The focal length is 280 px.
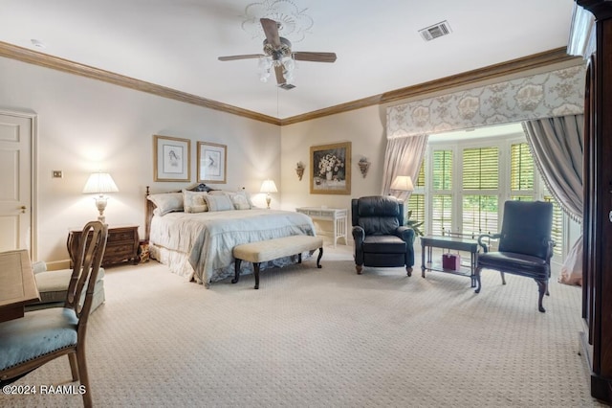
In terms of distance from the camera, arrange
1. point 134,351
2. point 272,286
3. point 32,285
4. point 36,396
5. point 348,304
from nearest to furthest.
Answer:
point 32,285 < point 36,396 < point 134,351 < point 348,304 < point 272,286

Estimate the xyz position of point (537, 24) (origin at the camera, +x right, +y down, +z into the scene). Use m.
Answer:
(2.55, -1.97, 3.12)

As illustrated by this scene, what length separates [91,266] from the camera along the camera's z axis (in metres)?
1.69

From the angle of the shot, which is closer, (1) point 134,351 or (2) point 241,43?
(1) point 134,351

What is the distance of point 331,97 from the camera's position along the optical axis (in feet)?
18.2

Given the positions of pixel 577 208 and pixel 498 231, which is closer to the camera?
pixel 577 208

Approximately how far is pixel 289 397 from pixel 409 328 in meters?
1.29

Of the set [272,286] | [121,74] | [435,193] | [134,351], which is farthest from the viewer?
[435,193]

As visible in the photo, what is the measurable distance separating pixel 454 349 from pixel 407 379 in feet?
1.92

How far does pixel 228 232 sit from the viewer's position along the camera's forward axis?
368cm

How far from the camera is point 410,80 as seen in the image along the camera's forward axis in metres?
4.74

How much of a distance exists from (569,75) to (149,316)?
18.2ft

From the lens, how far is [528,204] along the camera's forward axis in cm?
342

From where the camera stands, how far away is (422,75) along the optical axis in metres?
4.50

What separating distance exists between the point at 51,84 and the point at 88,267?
12.9 feet

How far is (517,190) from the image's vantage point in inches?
182

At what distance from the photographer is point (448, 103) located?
15.0ft

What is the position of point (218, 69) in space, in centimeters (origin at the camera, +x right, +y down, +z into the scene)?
(-132, -203, 431)

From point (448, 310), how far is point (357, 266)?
138cm

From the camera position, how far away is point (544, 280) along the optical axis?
2.81 m

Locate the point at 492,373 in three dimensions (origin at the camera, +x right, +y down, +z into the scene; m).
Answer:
(1.23, 1.11, 1.87)

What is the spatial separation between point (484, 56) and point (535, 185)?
214cm

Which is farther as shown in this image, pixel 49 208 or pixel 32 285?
pixel 49 208
